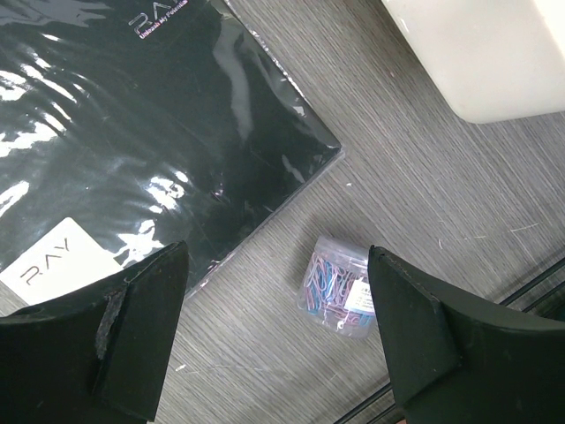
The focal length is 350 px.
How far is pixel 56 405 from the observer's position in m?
0.068

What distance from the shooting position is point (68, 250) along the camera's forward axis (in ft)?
0.755

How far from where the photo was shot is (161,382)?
0.119 m

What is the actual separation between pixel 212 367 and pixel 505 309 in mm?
244

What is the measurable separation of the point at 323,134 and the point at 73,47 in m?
0.180

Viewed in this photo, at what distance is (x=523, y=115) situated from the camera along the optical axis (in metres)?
0.166

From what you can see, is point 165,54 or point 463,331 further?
point 165,54

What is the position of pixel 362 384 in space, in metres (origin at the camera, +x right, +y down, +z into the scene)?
(0.068, 0.149, 0.296)

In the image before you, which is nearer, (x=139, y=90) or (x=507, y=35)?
(x=507, y=35)

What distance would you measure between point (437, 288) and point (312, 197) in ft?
0.586

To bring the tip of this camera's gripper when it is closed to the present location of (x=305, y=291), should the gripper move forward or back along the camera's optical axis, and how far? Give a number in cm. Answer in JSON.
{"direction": "forward", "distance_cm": 9.6}

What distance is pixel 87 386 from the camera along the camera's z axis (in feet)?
0.243

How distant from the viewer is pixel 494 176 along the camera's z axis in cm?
29.1

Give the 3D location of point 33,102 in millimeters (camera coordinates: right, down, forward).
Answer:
(-166, -72, 226)

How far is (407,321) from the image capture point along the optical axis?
102 millimetres

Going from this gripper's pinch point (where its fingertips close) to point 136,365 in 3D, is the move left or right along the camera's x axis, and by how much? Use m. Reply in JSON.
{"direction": "left", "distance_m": 0.039}

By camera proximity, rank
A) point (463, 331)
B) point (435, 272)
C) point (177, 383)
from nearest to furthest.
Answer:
point (463, 331) < point (177, 383) < point (435, 272)

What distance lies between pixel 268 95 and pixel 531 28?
0.163 meters

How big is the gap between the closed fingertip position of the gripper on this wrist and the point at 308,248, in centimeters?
12.7

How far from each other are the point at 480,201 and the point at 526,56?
178mm

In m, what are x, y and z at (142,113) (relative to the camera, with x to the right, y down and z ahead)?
(-0.097, -0.067, 0.236)

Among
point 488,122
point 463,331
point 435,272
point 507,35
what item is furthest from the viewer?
point 435,272

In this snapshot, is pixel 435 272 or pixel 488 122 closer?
pixel 488 122

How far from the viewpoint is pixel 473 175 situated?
0.288 metres

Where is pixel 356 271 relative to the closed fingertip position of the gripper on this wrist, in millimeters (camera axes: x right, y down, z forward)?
(50, 21, 76)

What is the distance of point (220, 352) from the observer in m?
0.273

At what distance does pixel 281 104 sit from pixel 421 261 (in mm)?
173
